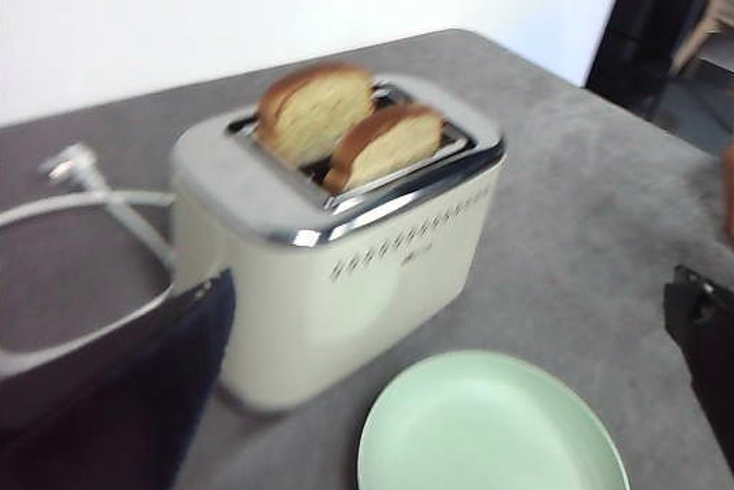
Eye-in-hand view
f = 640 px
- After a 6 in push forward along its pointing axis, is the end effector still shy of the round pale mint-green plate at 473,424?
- yes
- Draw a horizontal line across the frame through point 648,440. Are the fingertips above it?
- Yes.
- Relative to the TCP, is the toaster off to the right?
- no
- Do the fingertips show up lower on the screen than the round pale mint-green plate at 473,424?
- No.
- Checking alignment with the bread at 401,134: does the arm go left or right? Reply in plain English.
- I'm going with left.
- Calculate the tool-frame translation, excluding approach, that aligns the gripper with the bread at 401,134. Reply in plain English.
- Go 1.5 in left and 2.8 in down.
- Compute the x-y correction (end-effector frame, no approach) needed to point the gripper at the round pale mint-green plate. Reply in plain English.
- Just 0.6 in right and 11.8 in down.
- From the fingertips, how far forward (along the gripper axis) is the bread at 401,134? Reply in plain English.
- About 12.4 in, forward only.
